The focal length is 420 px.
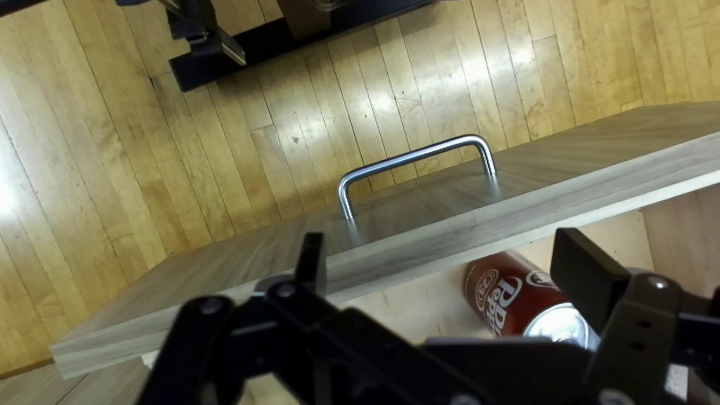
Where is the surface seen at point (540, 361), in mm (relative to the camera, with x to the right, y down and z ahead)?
(39, 34, 92)

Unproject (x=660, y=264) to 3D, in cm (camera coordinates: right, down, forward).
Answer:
(21.9, 4.5, 30.9)

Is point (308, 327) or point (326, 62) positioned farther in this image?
point (326, 62)

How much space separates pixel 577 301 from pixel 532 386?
0.231 ft

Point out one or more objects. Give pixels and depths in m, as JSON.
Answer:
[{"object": "dark red Dr Pepper can", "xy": [506, 291], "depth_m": 0.268}]

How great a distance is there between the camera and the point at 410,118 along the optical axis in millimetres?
985

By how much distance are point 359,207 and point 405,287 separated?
0.075 m

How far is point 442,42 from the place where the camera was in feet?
3.157

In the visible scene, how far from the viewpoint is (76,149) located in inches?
37.96

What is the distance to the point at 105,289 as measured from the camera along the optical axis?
0.994 metres

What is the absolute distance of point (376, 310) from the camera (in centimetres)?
33.3

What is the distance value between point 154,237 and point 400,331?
827 mm

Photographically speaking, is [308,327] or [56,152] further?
[56,152]

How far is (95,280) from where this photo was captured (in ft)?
3.251

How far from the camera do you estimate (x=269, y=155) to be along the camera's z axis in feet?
3.214

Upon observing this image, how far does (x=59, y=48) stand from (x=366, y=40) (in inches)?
27.25

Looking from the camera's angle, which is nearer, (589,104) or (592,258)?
(592,258)

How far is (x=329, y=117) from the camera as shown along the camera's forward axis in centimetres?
97.5
